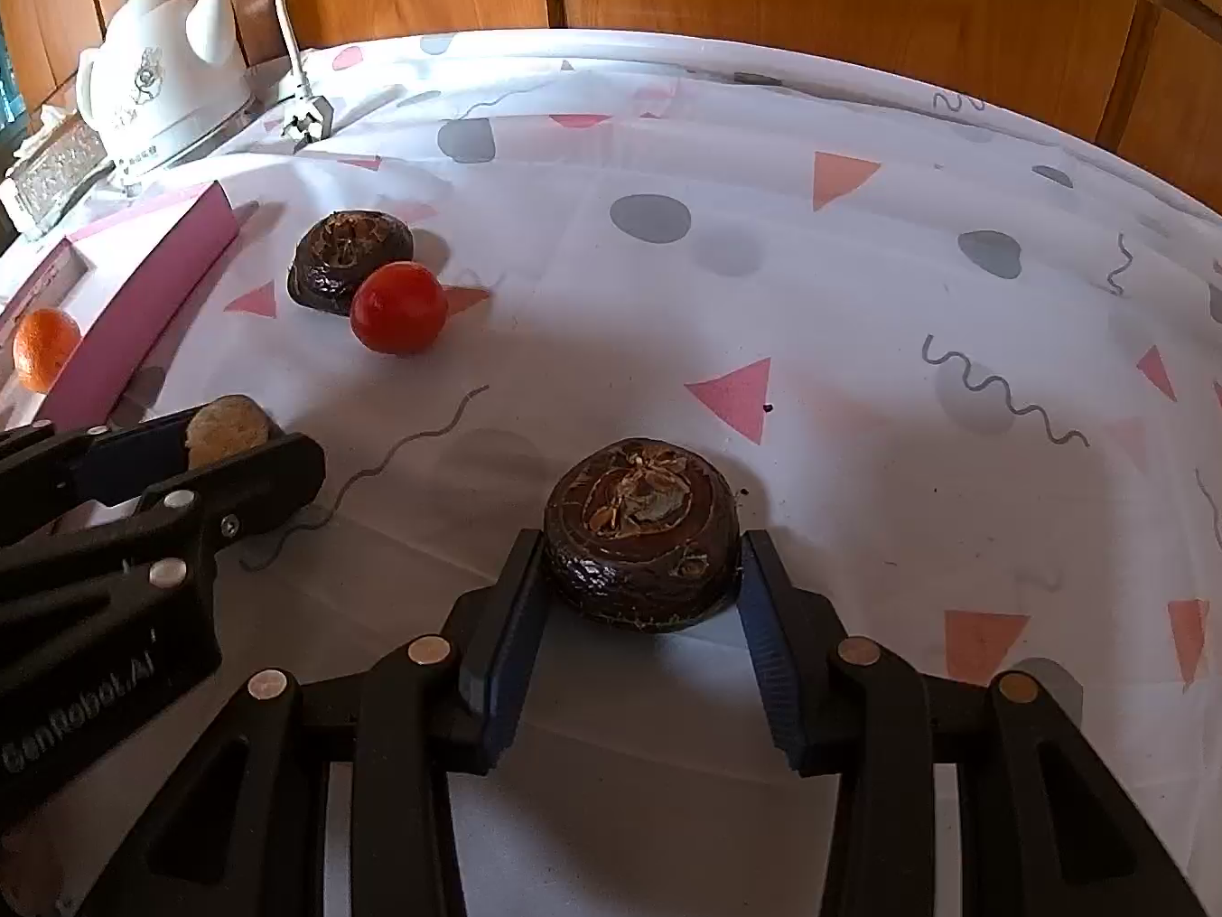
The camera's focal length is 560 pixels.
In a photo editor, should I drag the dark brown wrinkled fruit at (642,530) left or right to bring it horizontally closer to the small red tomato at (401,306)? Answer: Left
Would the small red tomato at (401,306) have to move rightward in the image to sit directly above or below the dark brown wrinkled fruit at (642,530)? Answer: Yes
